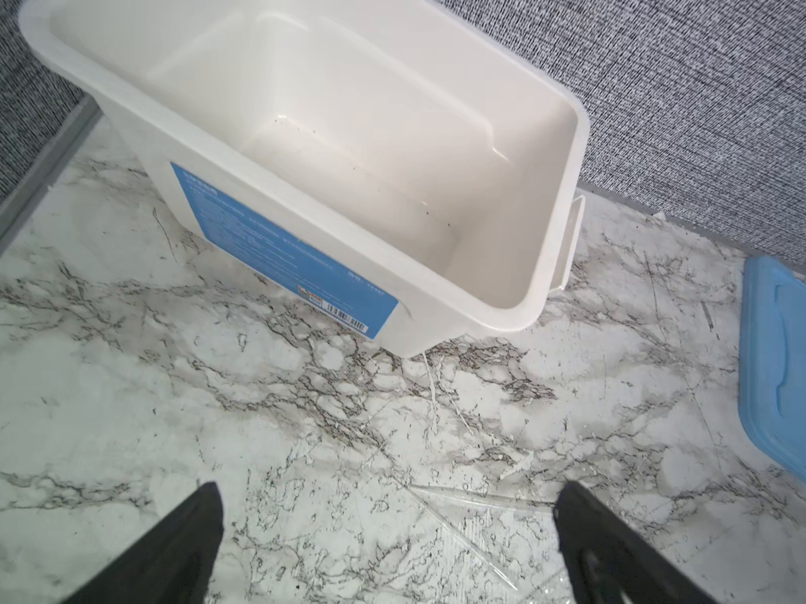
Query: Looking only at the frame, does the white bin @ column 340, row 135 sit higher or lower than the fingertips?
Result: higher
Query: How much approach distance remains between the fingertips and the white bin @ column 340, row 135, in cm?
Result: about 38.7 cm
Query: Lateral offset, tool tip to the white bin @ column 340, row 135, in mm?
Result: left 50 mm
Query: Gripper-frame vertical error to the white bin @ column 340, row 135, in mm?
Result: up 82 mm
